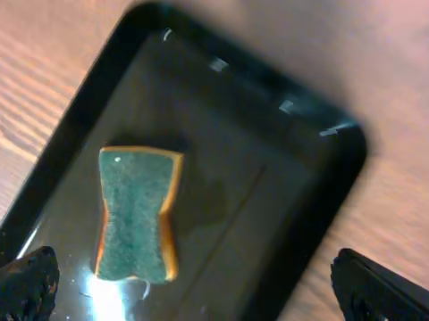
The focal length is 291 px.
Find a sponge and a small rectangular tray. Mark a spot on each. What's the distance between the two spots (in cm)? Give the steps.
Sponge: at (137, 214), depth ≈ 19.3 cm
Small rectangular tray: at (282, 178), depth ≈ 22.6 cm
Offset in the image plane ≈ 10.8 cm
Depth offset = 22.6 - 19.3 = 3.3 cm
Straight-line distance = sqrt(offset in the image plane^2 + depth offset^2) = sqrt(10.8^2 + 3.3^2) = 11.3 cm
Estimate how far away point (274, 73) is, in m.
0.21
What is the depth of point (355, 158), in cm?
21.8
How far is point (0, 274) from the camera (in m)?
0.07
